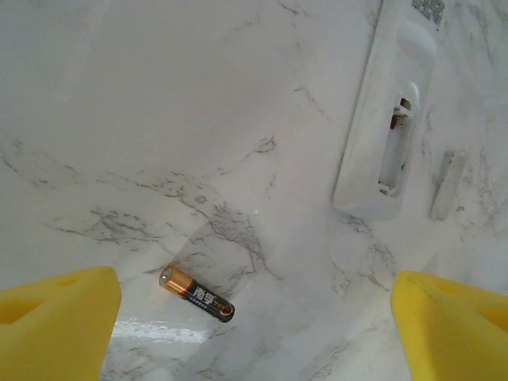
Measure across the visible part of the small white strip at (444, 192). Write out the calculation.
True span ≈ 5.8 cm
Opposite edges: (436, 219), (457, 150)
Span in pixels = √((457 − 436)² + (219 − 150)²) = 72 px
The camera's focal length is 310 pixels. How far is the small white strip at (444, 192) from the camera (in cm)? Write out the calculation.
Depth = focal length × true span ÷ span in pixels = 310 × 5.8 ÷ 72 = 25.0 cm
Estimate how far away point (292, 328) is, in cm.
19.4
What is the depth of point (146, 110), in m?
0.129
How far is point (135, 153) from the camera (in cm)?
13.0
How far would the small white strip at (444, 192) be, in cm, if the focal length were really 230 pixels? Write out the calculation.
Depth = focal length × true span ÷ span in pixels = 230 × 5.8 ÷ 72 = 18.5 cm
